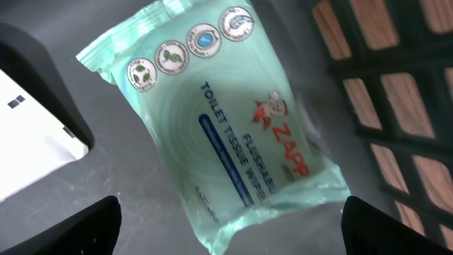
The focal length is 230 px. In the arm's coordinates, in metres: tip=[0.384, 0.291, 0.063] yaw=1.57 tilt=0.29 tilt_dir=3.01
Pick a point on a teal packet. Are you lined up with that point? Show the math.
Teal packet: pixel (187, 59)
Going straight down, the gripper lands at: (223, 175)
Gap right in the picture ~ -0.017 m
Gap up in the picture ~ 0.062 m
Picture right, in the arm's axes = (cos(yaw), sin(yaw)) = (cos(1.57), sin(1.57)) = (0.001, 1.000)
Picture up, in the arm's axes = (-sin(yaw), cos(yaw)) = (-1.000, 0.001)
Move = gap right * picture right + gap up * picture up = -0.017 * (0.001, 1.000) + 0.062 * (-1.000, 0.001) = (-0.062, -0.017) m
New position = tip + move = (0.384, 0.291) + (-0.062, -0.017) = (0.322, 0.274) m
Distance to move = sqrt((-0.062)**2 + (-0.017)**2) = 0.064 m
Lined up (within 0.02 m)? 0.064 >= 0.02, so no
